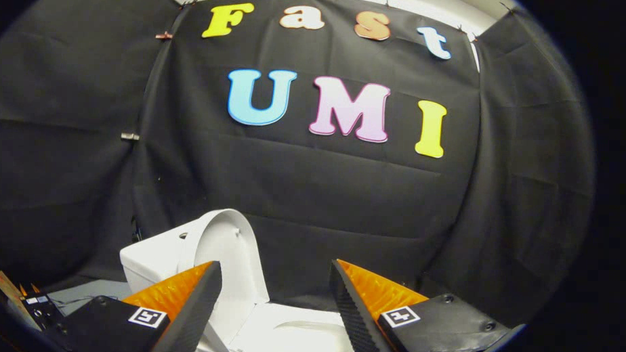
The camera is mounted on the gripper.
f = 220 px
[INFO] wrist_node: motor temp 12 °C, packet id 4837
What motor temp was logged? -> 12 °C
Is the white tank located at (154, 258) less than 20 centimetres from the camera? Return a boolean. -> False
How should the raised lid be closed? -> Hold its edge and lower gently
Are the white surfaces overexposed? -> Yes, they look quite washed out
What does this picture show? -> A gripper with orange-sided fingers reaches toward a white toilet-like object with its lid up, in front of black cloth with colourful letters spelling "Fast UMI".
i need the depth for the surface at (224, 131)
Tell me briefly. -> The surface at (224, 131) has a depth from the camera of 89.2 centimetres.
